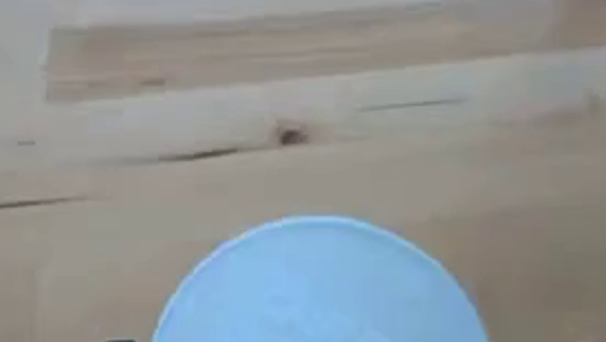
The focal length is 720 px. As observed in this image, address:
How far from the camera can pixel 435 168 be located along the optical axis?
17.8 cm

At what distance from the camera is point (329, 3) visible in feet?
0.670

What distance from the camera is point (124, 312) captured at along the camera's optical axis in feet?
0.545

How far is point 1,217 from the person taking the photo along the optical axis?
7.10 inches

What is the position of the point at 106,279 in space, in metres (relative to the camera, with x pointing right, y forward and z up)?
(-0.047, 0.171, -0.026)

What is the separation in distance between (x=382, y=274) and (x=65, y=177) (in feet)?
0.369

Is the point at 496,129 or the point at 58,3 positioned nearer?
the point at 496,129

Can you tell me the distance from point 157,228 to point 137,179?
15 millimetres

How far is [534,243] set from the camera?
0.167 metres

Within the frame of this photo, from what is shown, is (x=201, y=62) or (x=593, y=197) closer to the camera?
(x=593, y=197)

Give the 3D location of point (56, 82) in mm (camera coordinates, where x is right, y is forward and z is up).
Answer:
(-67, 198, 24)

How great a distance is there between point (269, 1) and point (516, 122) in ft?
0.249

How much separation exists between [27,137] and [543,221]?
0.133 metres

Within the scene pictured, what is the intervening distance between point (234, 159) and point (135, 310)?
0.148ft

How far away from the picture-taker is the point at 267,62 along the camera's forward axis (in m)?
0.197

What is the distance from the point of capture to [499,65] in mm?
191

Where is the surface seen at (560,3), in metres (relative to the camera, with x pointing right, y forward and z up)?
(0.070, 0.199, 0.045)

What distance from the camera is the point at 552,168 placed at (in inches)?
6.92

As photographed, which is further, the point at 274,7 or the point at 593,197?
the point at 274,7

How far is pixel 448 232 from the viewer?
0.170m
